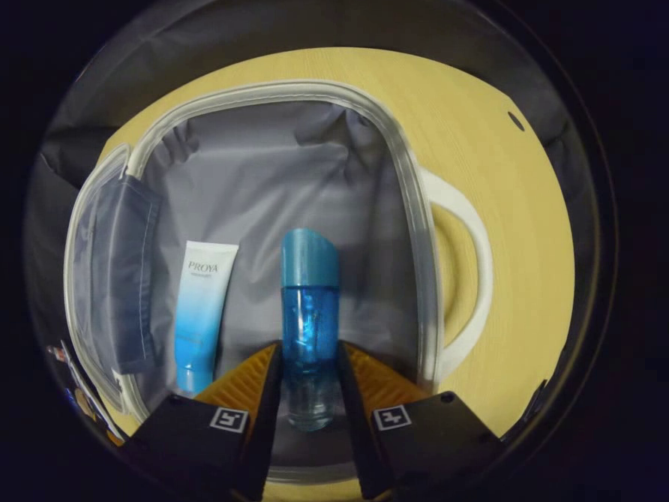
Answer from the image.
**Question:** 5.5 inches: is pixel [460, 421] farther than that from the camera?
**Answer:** No

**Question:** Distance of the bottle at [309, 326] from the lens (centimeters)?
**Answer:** Around 13.7 centimeters

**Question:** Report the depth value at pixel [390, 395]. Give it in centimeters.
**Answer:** Around 8.9 centimeters

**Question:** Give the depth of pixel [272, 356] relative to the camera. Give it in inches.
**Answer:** Around 5.0 inches

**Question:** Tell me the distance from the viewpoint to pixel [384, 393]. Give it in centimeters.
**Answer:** Around 9.0 centimeters

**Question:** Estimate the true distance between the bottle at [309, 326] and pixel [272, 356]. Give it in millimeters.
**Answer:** Around 30 millimeters

